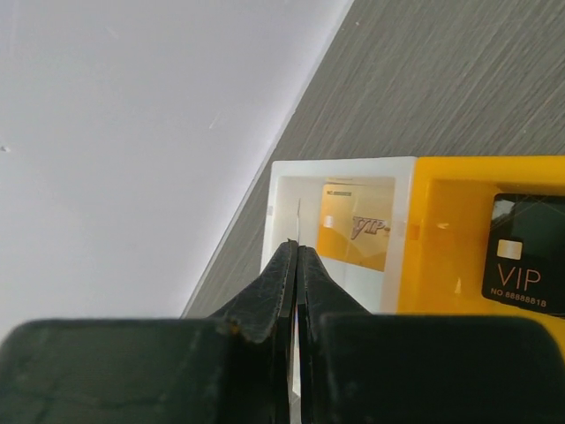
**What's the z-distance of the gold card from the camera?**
around 0.26 meters

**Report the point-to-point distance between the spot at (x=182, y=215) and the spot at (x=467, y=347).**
around 0.46 meters

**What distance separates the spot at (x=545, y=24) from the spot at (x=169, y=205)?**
around 0.39 meters

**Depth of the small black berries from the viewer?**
small black berries not found

